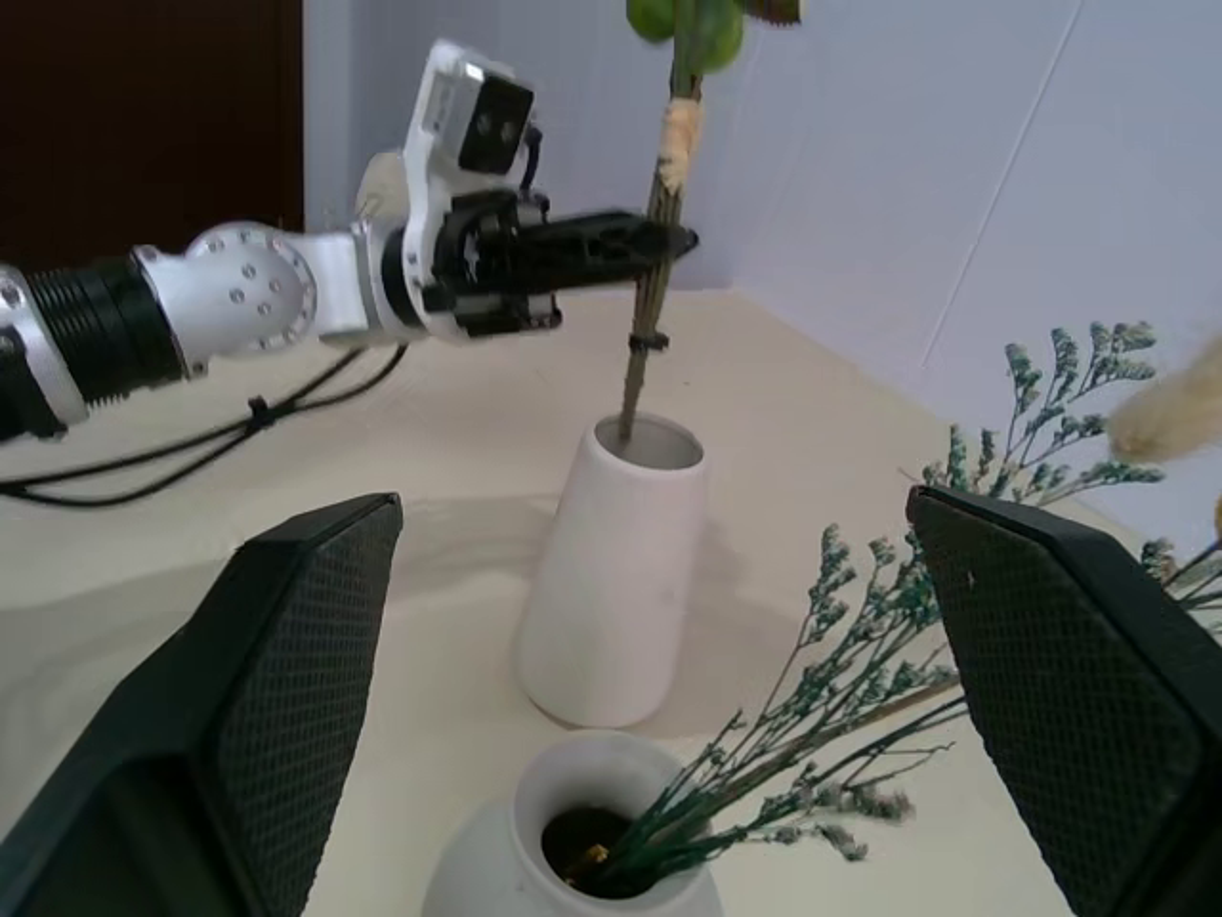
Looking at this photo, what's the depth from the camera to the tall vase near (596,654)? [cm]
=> 33.4 cm
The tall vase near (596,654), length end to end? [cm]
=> 14.6 cm
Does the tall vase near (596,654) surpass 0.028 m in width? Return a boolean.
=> true
